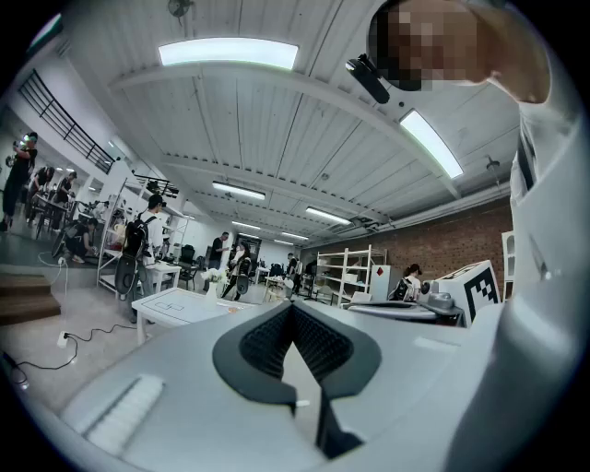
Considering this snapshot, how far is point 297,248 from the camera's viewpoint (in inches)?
242.45

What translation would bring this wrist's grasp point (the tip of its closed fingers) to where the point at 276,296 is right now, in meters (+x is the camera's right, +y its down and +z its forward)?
(-0.263, 1.087, 2.218)

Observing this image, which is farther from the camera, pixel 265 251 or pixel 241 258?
pixel 265 251

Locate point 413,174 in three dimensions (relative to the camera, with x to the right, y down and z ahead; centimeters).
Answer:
(210.9, -99.3, 181.3)

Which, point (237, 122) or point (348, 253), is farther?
point (348, 253)

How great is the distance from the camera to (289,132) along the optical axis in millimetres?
1699

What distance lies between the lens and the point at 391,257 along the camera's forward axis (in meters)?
3.196

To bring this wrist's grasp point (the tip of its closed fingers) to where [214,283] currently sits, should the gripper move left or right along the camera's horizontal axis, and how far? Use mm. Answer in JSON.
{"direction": "left", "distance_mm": 568}

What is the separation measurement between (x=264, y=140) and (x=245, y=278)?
9.113 ft

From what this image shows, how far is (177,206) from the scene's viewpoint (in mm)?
3581

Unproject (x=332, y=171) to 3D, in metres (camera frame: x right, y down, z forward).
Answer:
(0.766, -1.110, 2.360)

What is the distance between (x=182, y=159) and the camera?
2.393 meters

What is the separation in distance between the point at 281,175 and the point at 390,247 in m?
3.364

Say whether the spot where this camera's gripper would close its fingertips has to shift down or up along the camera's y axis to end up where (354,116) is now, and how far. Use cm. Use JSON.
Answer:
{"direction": "up", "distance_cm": 141.8}

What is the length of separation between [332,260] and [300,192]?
359.9cm

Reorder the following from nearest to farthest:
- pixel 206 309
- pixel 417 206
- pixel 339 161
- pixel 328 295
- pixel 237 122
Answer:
1. pixel 206 309
2. pixel 237 122
3. pixel 339 161
4. pixel 417 206
5. pixel 328 295

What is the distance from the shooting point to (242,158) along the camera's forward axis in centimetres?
237.9

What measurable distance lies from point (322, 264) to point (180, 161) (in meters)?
5.407

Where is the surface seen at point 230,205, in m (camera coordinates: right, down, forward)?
(-2.184, -0.991, 4.737)

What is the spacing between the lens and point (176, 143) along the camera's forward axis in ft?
6.475

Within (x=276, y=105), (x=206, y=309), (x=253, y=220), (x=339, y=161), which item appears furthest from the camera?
(x=253, y=220)

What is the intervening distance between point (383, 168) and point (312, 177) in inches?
52.03

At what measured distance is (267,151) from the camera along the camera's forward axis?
214.1cm

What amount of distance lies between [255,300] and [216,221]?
3884mm

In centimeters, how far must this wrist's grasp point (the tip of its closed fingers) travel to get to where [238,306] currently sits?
125.8

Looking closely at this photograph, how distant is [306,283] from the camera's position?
5.927 m
